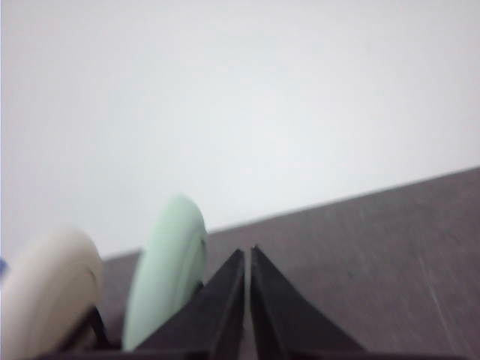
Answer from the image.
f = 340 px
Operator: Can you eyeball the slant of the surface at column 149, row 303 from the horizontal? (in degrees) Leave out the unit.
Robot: 83
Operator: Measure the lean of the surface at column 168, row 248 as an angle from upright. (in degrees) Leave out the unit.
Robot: 18
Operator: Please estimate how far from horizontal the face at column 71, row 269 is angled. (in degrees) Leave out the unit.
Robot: 75
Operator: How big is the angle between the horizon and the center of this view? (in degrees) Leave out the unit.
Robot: 13
